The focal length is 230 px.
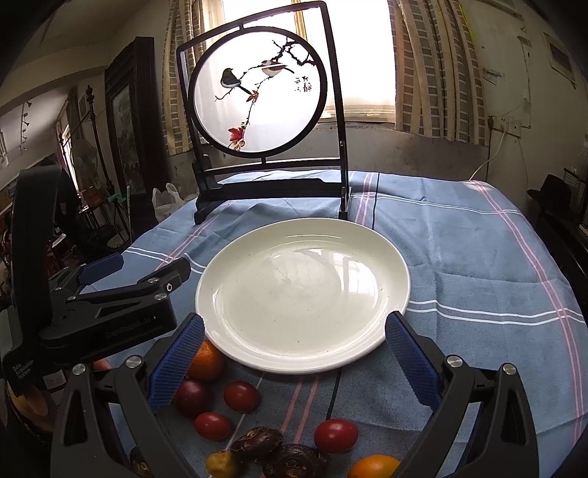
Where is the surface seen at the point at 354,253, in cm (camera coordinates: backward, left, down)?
(-31.6, -8.4, 0.5)

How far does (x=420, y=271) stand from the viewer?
27.6 centimetres

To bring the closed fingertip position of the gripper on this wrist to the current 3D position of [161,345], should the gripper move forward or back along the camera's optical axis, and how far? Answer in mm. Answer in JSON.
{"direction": "back", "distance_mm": 51}

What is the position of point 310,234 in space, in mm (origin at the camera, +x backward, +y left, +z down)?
(-357, -24, -25)

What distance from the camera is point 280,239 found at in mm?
361

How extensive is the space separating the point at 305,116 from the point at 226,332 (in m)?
0.393

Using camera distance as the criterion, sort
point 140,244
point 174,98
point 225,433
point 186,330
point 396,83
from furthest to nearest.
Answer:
point 174,98
point 396,83
point 140,244
point 225,433
point 186,330

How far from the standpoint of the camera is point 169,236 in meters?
0.455

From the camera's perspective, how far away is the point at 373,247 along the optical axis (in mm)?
302

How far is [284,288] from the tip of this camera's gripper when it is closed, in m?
0.156

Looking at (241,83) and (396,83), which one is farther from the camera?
(396,83)

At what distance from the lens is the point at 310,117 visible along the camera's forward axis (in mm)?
384

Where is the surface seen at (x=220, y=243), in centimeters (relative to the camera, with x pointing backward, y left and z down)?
(-40.3, 13.9, -1.3)

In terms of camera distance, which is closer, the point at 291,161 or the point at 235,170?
the point at 291,161

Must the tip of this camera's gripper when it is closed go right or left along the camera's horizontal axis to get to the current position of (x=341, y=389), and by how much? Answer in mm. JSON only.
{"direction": "right", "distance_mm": 40}

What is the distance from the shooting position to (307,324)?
0.233 metres

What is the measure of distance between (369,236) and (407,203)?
0.210 metres

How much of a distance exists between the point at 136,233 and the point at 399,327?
2.039 m

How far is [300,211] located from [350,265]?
217 millimetres

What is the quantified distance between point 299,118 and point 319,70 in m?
0.110

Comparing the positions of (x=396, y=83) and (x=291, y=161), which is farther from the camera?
(x=396, y=83)

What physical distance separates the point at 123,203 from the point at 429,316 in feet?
6.686

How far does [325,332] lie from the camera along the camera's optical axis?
0.221m

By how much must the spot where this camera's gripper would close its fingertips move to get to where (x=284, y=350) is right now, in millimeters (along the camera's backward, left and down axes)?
(-79, 12, 62)

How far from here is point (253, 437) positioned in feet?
0.386

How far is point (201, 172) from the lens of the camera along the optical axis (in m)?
0.501

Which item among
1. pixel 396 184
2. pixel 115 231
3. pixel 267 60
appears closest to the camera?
pixel 267 60
